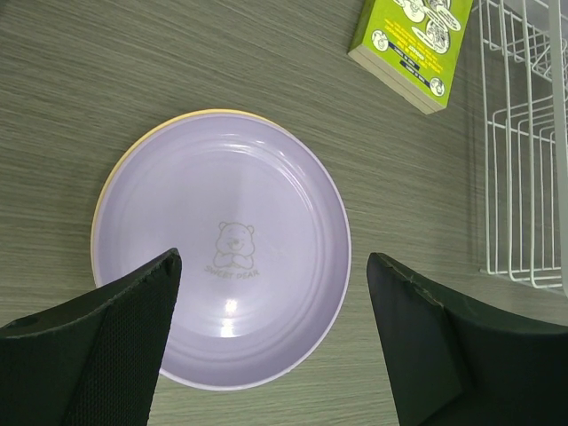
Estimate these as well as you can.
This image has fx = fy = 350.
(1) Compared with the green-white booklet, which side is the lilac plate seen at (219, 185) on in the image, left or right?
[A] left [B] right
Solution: A
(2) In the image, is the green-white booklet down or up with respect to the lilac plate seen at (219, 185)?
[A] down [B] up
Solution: B
